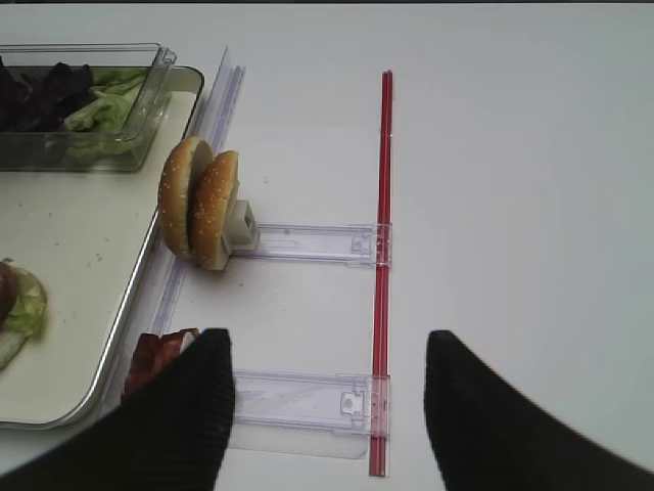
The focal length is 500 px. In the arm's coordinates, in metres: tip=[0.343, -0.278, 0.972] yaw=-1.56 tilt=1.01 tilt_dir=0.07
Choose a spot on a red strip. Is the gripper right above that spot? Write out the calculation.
Red strip: at (380, 345)
Where the gripper would land: (358, 486)
Error right in the image ~ 0.018 m
Error up in the image ~ 0.085 m
Image right, in the arm's axes = (cos(yaw), sin(yaw)) = (cos(-1.56), sin(-1.56)) = (0.011, -1.000)
Image up, in the arm's axes = (-sin(yaw), cos(yaw)) = (1.000, 0.011)
Move = error right * image right + error up * image up = 0.018 * (0.011, -1.000) + 0.085 * (1.000, 0.011) = (0.085, -0.017) m
Target = tip + move = (0.343, -0.278) + (0.085, -0.017) = (0.428, -0.295) m
Length of the move = sqrt(0.085**2 + (-0.017)**2) = 0.087 m
Lined up (within 0.02 m)? 0.087 >= 0.02, so no
